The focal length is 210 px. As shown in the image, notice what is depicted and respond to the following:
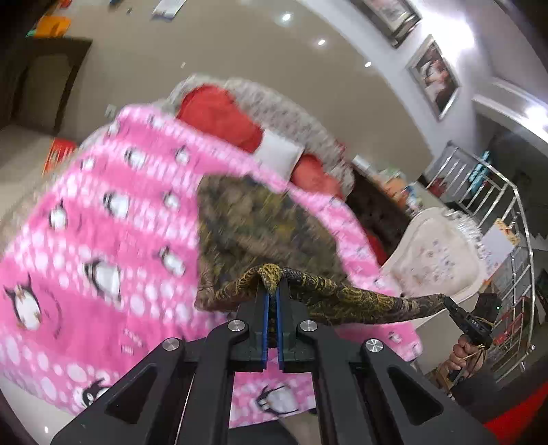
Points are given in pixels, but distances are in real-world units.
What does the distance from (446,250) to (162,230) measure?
1.06 meters

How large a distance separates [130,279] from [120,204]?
5.28 inches

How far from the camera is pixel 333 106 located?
133.8 cm

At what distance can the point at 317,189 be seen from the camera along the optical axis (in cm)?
117.9

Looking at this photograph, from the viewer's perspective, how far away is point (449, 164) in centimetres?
187.0

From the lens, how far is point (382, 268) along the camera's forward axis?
92.8 centimetres

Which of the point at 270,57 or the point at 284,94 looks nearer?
the point at 270,57

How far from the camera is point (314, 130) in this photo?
1.19 meters

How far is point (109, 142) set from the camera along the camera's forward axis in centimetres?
30.9

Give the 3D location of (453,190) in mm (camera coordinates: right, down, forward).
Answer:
(2386, -515, 2013)

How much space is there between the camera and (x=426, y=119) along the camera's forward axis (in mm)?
1543

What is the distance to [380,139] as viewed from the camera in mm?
1621

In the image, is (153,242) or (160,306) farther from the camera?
(153,242)

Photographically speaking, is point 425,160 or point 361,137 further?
point 425,160

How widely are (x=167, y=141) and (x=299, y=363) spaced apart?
1.611ft

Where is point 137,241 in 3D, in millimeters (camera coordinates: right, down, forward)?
(-193, 18, 252)

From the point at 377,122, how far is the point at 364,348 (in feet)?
6.34

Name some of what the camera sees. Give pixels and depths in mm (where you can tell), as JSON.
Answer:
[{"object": "white pillow", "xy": [278, 153], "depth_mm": 1044}, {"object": "metal rack", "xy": [495, 212]}, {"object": "white patterned chair", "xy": [441, 259], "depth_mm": 731}, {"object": "pink penguin blanket", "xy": [103, 239], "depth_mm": 210}]
